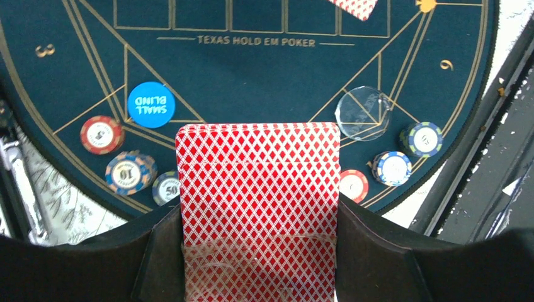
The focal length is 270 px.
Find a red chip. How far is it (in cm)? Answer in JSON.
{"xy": [102, 132], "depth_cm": 28.5}
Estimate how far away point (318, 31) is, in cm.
31.1
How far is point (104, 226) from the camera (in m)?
0.307
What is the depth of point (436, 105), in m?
0.325
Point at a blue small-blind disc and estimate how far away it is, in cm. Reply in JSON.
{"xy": [150, 99], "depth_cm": 29.4}
